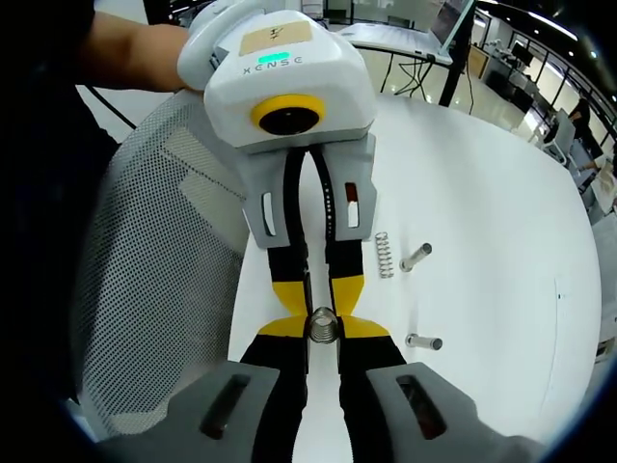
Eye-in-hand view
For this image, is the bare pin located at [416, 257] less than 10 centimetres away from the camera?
No.
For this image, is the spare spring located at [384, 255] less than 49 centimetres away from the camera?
Yes.
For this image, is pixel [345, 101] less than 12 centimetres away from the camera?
Yes.
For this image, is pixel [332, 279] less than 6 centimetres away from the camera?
No.
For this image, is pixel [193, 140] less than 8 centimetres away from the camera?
No.
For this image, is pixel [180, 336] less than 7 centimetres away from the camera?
No.
